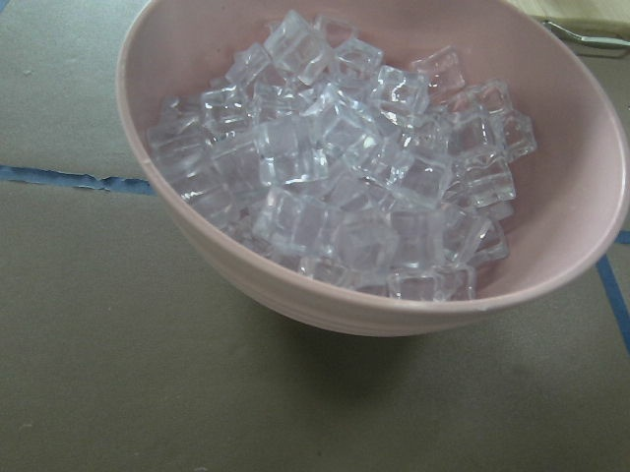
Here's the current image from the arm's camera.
Checking pixel column 519, row 162 against pixel column 381, row 239, the farther from the camera turns out to be pixel column 519, row 162.
Checking pixel column 265, row 43 against pixel column 14, row 381, the farther from the camera turns out to be pixel column 265, row 43.
Pixel column 456, row 432 is at a depth of 8 in.
